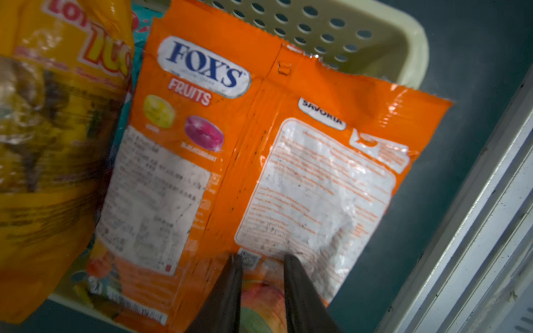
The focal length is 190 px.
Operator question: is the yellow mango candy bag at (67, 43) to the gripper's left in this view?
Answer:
yep
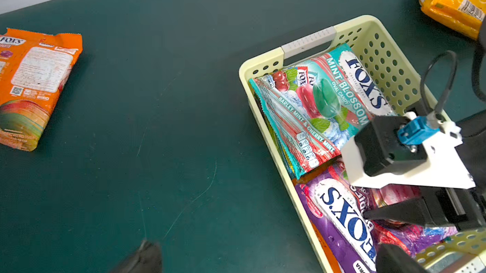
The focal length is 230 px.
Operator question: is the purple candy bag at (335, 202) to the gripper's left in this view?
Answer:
nope
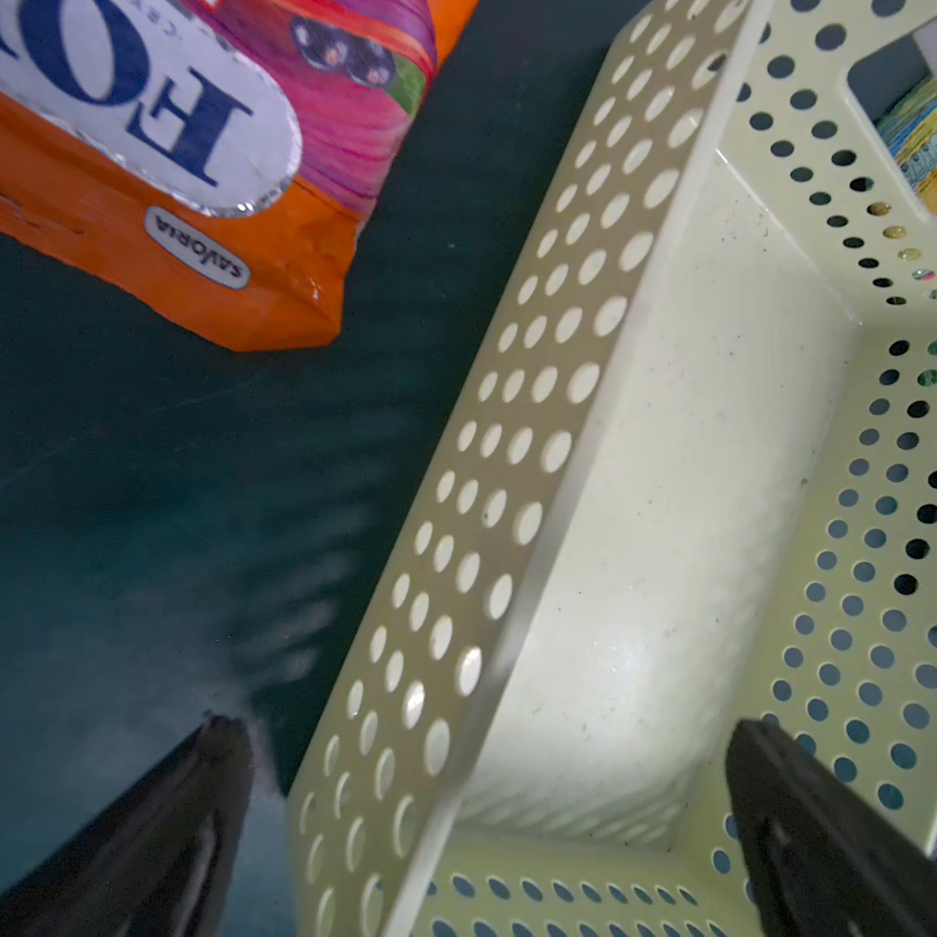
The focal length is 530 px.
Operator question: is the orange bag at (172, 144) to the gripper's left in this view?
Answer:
yep
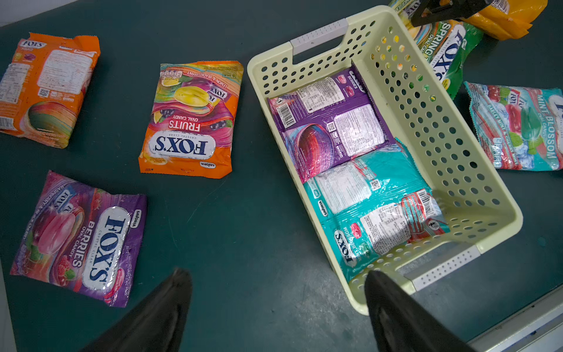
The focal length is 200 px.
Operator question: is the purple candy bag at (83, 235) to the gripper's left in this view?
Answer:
yep
